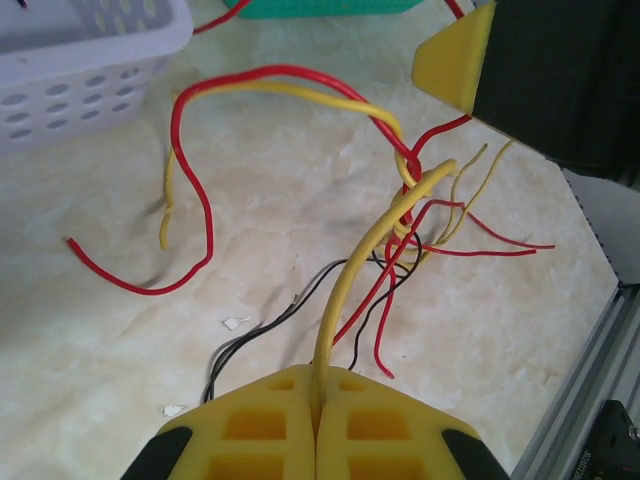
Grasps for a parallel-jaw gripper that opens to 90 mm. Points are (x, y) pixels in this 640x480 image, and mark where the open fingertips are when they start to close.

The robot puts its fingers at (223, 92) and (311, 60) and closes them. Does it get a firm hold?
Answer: Yes

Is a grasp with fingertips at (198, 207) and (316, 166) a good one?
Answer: No

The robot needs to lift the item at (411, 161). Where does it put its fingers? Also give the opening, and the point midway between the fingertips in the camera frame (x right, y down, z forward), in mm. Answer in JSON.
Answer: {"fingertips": [[254, 104], [309, 66]], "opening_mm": 37, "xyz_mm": [-12, -64, 158]}

